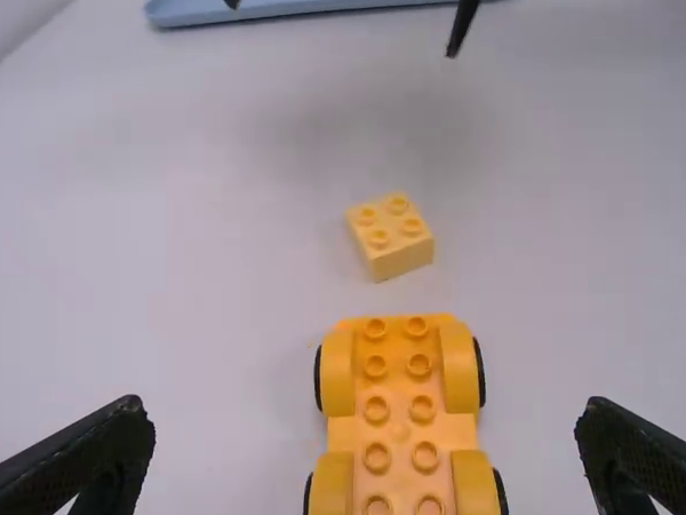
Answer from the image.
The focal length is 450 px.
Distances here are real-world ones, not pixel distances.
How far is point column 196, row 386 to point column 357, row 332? roughly 0.077 m
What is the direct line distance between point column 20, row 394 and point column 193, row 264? roughly 0.096 m
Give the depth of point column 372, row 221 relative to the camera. roughly 0.215 m
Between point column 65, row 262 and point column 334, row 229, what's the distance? roughly 0.156 m
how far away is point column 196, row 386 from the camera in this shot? roughly 0.196 m
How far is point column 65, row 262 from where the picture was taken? roughly 0.260 m
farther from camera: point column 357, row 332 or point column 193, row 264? point column 193, row 264
